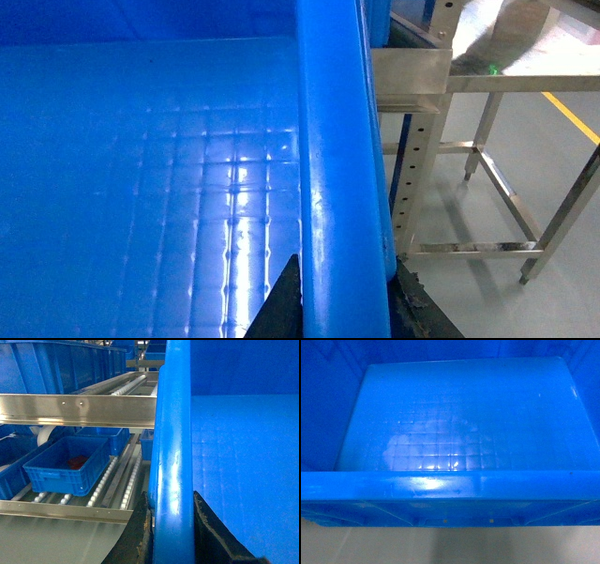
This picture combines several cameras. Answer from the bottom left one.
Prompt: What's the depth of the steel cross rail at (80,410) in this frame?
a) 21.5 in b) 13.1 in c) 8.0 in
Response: a

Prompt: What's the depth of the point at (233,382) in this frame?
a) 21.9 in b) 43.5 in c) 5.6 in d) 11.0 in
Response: d

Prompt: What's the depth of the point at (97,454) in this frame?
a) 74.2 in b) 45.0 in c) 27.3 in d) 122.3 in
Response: b

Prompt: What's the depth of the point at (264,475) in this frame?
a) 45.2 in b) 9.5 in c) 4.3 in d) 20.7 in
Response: b

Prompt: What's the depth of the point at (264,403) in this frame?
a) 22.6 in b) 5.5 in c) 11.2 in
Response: c

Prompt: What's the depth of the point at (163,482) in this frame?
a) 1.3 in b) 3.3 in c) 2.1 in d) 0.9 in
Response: b

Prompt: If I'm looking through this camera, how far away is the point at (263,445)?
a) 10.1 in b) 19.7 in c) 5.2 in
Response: a

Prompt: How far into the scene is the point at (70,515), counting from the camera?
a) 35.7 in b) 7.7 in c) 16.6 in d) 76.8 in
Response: a

